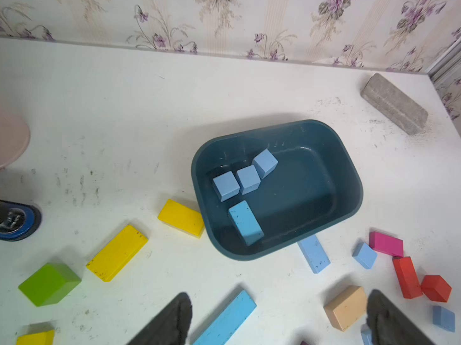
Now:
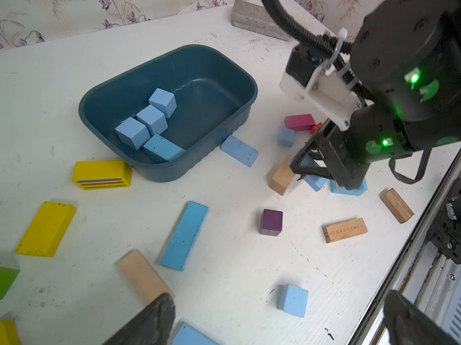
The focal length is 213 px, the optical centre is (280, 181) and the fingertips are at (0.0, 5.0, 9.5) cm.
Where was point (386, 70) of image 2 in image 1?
out of view
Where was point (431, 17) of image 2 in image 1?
out of view
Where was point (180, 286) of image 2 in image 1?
out of view
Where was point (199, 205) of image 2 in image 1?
[249, 298]
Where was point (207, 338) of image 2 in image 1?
out of view
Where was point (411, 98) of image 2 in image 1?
out of view
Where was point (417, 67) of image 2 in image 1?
out of view
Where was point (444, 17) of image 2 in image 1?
out of view
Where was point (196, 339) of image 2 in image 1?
out of view
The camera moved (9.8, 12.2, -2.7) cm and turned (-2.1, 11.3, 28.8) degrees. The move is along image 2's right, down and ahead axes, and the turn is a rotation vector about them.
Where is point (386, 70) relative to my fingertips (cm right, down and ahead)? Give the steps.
Same point in image 1: out of view, so can't triangulate
Depth by eye: about 12.4 cm
Right of the camera: about 6.2 cm
Down from the camera: about -6.1 cm
From the fingertips = (right, down, depth) - fingertips = (6.2, -6.1, 12.4) - (0.0, 5.0, 9.5) = (6.2, -11.1, 2.9) cm
Would the fingertips close on that exact spot? no
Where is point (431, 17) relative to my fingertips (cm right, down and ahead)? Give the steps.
Same point in image 1: out of view, so can't triangulate
Depth by eye: about 11.1 cm
Right of the camera: about 7.9 cm
Down from the camera: about -8.1 cm
From the fingertips = (right, down, depth) - fingertips = (7.9, -8.1, 11.1) - (0.0, 5.0, 9.5) = (7.9, -13.1, 1.6) cm
Would the fingertips close on that exact spot? no
